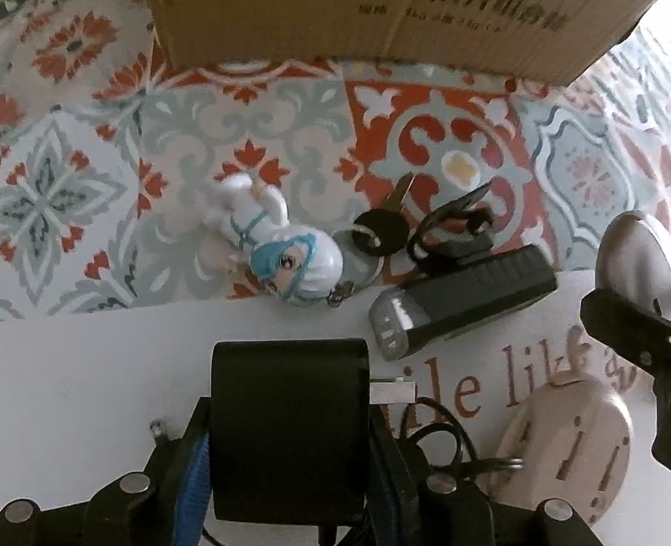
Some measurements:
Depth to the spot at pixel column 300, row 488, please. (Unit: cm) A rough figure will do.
About 9 cm.
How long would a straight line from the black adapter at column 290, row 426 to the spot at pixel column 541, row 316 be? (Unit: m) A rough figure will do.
About 0.13 m.
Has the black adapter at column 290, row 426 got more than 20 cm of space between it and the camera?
Nope.
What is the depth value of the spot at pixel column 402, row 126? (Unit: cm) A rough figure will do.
About 17 cm.
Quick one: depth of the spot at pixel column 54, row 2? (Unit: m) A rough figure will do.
About 0.17 m.
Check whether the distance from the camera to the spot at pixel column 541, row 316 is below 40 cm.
Yep.
